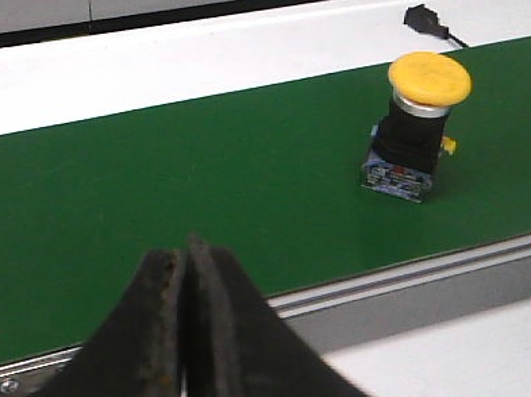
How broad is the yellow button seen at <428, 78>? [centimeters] ~3.7 centimeters.
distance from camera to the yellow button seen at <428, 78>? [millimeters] ~318 millimeters.
